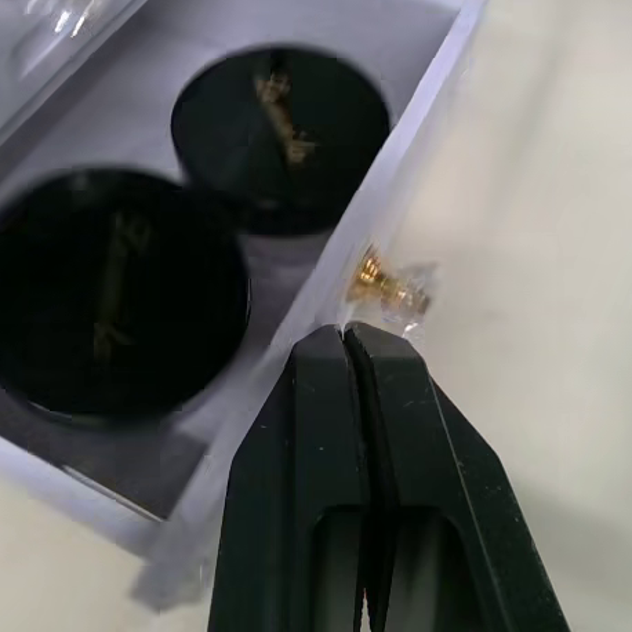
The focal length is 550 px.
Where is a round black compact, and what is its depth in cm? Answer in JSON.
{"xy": [106, 287], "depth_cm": 10.4}
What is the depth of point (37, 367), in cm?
9.6
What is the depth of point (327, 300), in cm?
10.0
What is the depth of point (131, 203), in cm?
11.1
